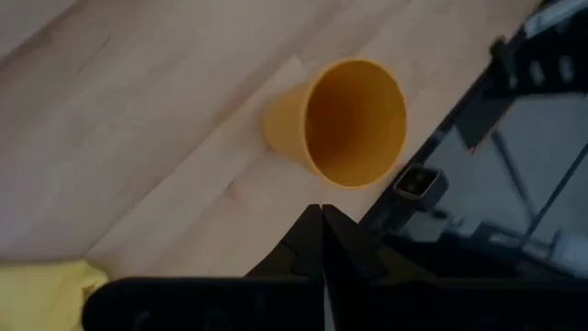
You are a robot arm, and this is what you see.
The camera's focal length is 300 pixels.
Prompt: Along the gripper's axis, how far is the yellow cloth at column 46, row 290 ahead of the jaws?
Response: 7.9cm in the pointing direction.

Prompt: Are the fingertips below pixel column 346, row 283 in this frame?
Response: No.

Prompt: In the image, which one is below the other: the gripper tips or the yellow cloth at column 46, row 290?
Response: In the image, the yellow cloth at column 46, row 290 is below the gripper tips.

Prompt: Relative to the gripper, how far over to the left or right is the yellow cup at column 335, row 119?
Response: 2.5cm right to line up with the yellow cup at column 335, row 119.

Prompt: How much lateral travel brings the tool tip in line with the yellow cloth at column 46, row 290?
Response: 19.7cm left, approximately.

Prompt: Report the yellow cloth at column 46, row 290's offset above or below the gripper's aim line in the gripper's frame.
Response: Offset is 10.5cm down.

